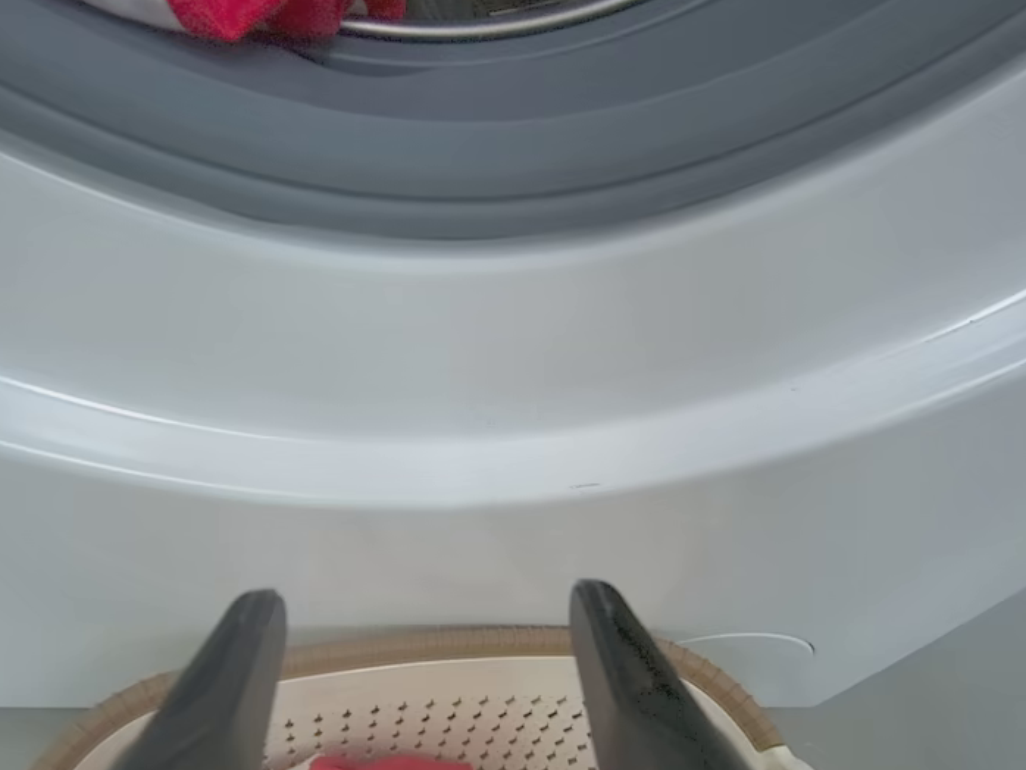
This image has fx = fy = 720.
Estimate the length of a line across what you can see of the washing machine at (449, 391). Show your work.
Physical size ≈ 19.9 cm
Opposite edges: (449, 19), (449, 623)
Size in the image = 623 - 19 = 604 px
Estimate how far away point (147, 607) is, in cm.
25.4
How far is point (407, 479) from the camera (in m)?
0.215
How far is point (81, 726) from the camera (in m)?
0.246
